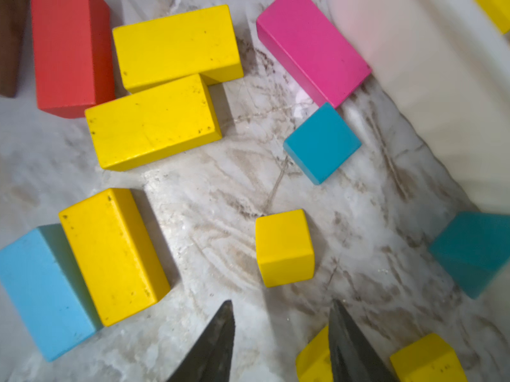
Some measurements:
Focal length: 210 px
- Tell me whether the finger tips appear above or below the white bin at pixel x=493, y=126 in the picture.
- Below
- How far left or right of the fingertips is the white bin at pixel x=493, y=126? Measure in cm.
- 7.6 centimeters to the right
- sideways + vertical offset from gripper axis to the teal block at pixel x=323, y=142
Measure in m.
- 0.020 meters to the right / 0.059 meters up
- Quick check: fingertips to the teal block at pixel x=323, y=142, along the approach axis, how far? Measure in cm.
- 4.7 centimeters
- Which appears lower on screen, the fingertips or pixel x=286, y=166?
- The fingertips
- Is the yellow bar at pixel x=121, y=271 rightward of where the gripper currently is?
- No
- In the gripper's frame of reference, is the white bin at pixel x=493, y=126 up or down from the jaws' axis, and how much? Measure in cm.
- 7.2 centimeters up
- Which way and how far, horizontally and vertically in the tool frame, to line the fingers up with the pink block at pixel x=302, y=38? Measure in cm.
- 0.9 centimeters to the right / 10.4 centimeters up
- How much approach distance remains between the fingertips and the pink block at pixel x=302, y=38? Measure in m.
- 0.070 meters
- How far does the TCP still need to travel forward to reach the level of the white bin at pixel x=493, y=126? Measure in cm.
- 1.6 centimeters
